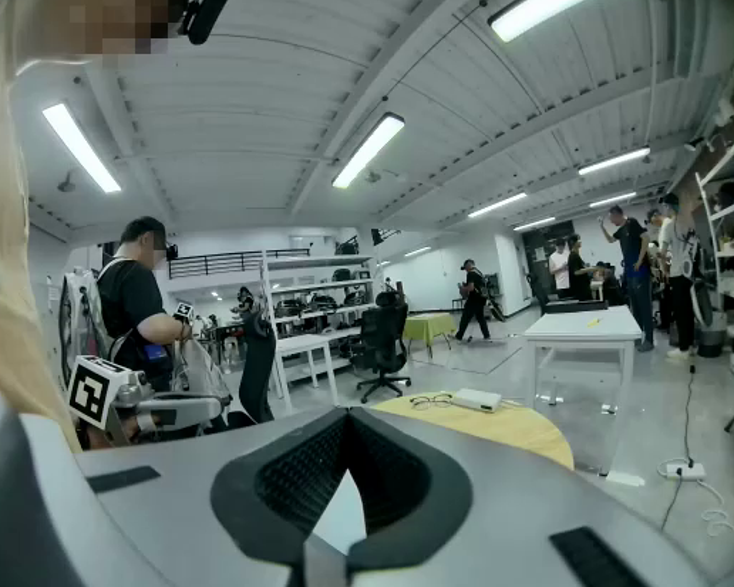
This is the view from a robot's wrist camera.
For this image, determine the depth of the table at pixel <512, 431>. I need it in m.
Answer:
Roughly 0.43 m.
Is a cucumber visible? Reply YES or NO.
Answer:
NO.
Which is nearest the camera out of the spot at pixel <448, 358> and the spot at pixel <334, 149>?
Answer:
The spot at pixel <334, 149>.
